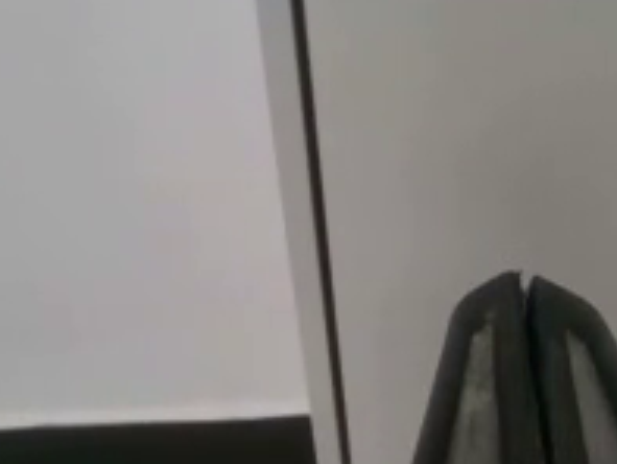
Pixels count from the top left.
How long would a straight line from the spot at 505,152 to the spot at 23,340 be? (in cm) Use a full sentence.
The direct distance between the spot at 505,152 and the spot at 23,340 works out to 50.3 cm.
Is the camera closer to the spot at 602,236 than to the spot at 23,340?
yes
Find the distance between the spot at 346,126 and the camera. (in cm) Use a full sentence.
The spot at 346,126 is at a depth of 29.7 cm.
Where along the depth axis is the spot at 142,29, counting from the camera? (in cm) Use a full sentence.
Looking through the camera, the spot at 142,29 is about 59.6 cm away.
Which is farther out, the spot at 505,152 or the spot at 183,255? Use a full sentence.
Measured from the camera, the farther of the spot at 505,152 and the spot at 183,255 is the spot at 183,255.
